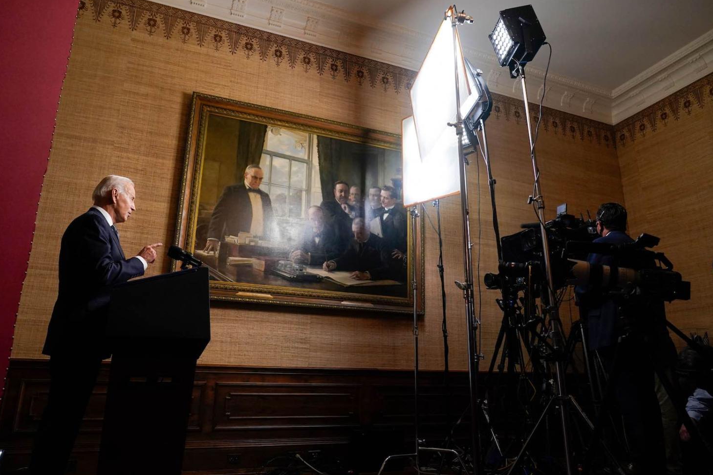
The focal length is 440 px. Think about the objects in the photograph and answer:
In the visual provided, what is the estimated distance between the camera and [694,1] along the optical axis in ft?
12.8

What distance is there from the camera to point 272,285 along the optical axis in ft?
10.8

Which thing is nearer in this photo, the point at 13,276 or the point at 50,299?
the point at 13,276

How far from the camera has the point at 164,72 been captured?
343 cm

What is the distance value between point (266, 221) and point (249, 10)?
6.12ft

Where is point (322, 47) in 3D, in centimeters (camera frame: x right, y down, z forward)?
(-31, -174, 403)

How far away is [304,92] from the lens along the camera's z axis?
12.6 feet

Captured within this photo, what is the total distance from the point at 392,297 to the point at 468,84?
200 cm

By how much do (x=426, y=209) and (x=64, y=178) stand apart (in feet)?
9.30

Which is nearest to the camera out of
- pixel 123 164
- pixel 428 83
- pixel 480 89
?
pixel 480 89

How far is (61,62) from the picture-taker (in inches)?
22.2

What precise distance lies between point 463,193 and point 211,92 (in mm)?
2587

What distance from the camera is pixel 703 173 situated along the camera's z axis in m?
4.31

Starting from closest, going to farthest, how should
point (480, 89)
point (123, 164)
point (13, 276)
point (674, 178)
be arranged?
point (13, 276) < point (480, 89) < point (123, 164) < point (674, 178)

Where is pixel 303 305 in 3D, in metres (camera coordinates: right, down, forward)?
(-0.40, 0.51, 3.32)

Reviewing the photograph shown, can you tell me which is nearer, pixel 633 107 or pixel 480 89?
pixel 480 89

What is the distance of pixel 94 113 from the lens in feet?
10.4

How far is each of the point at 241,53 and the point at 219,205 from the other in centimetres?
137

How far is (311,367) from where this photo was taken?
127 inches

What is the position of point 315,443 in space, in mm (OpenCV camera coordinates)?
(-286, 1449, 3091)

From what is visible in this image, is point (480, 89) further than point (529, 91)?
No

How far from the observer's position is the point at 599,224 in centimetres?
282

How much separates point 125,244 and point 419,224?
2.35 metres
